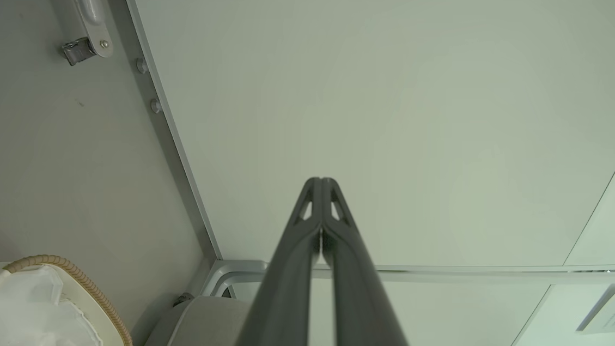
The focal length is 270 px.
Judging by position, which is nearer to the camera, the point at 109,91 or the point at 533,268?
the point at 109,91

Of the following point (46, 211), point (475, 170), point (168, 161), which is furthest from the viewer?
point (168, 161)

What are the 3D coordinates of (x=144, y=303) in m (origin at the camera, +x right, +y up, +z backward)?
(-0.390, -0.312, -0.637)

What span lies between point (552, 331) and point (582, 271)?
323 mm

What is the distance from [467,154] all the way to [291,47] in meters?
0.442

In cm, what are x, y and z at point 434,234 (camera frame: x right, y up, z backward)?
(35.8, -17.2, -74.6)

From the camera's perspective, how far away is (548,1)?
1.349 feet

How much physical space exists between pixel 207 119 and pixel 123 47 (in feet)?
0.751

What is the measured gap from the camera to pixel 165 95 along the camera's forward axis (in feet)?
1.987

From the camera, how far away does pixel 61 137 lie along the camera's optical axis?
44.6 cm

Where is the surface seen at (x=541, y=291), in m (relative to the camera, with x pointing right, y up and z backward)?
(0.744, -0.377, -0.810)

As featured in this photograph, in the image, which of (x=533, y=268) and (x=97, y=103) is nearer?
(x=97, y=103)

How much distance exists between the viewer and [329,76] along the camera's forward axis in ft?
1.787

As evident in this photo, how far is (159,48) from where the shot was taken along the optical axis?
1.796 feet

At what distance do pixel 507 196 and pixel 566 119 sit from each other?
8.14 inches

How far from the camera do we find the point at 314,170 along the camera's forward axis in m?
0.673

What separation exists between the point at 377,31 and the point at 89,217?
2.100ft

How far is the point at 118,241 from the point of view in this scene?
566mm

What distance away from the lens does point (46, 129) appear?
1.379 ft

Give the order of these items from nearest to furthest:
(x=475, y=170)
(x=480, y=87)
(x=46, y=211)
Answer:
(x=46, y=211) → (x=480, y=87) → (x=475, y=170)

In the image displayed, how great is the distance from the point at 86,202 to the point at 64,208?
43 mm

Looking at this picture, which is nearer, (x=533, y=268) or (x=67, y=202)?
(x=67, y=202)

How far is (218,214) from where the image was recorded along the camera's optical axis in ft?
2.596
